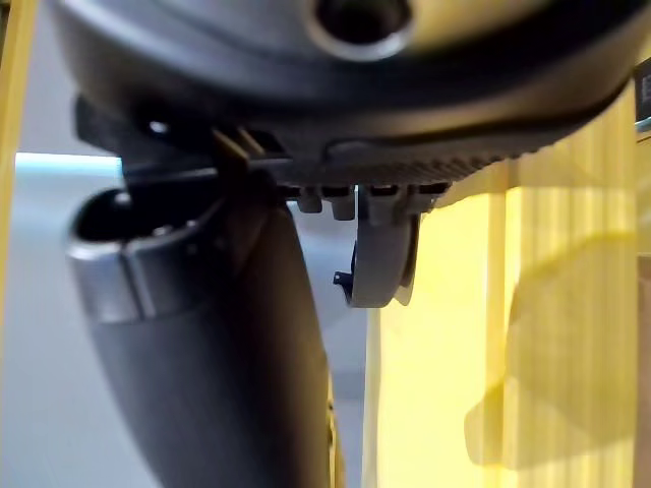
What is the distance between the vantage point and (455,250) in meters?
0.126

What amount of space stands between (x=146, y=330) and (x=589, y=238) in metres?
0.112

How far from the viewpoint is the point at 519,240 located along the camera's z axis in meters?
0.092

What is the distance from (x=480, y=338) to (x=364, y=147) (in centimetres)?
8.2

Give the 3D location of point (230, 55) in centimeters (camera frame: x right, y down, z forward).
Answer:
(-1.5, -2.9, 4.5)

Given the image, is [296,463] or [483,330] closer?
[296,463]

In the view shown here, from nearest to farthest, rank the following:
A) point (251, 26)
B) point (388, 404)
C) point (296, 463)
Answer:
point (251, 26), point (296, 463), point (388, 404)

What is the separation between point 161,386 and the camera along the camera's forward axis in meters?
0.049

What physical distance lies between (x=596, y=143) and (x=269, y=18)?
96mm

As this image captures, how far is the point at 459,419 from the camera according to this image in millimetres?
125

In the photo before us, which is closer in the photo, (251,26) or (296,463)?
(251,26)

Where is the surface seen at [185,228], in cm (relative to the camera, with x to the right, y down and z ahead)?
(-2.1, -0.3, 4.4)

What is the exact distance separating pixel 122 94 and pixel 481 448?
13.8cm

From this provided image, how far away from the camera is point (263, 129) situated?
5.3 centimetres

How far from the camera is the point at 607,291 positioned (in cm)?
8.8

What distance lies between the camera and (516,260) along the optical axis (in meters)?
0.093

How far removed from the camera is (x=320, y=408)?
0.075 meters

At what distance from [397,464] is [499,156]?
0.218 metres

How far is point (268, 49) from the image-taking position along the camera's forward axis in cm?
4.5

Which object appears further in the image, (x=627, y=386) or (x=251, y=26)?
(x=627, y=386)

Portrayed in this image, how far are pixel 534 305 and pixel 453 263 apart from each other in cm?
4.0

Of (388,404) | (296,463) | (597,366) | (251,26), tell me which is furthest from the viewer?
(388,404)

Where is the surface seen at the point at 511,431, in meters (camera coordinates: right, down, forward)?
(0.054, 0.055, 0.093)
